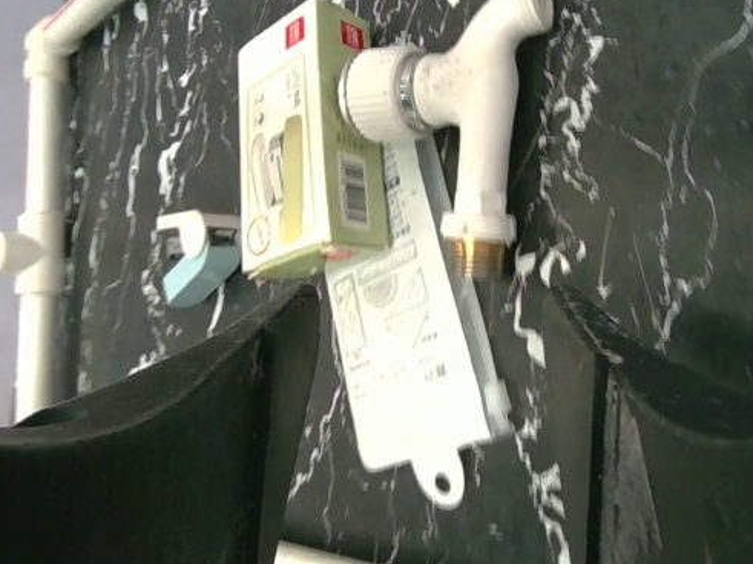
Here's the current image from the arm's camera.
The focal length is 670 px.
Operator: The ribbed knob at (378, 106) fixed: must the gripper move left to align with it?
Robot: Yes
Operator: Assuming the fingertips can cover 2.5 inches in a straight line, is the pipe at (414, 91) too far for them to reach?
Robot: Yes
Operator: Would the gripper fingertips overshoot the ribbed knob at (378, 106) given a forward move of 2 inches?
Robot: No
